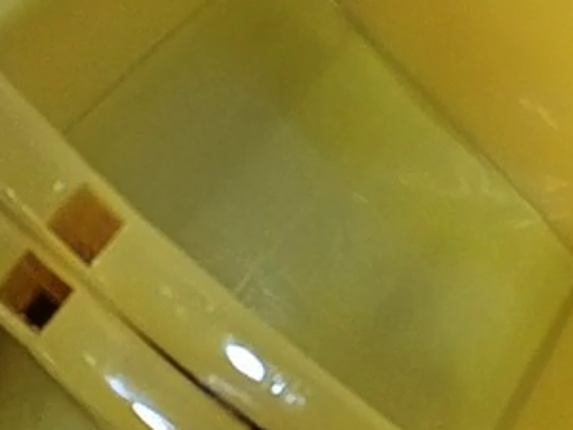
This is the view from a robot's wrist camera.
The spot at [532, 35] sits 14.6 cm from the camera.
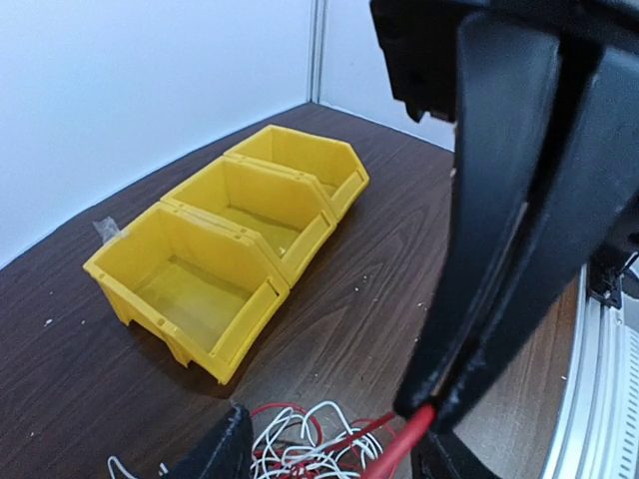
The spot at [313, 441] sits 25.7 cm from the camera.
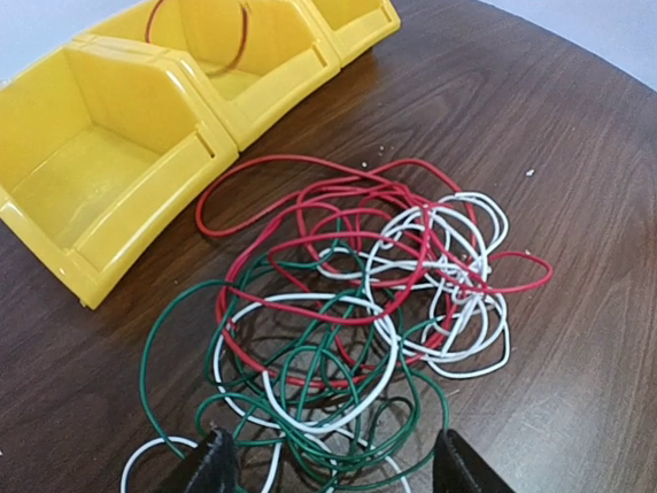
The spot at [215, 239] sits 21.4 cm from the camera.
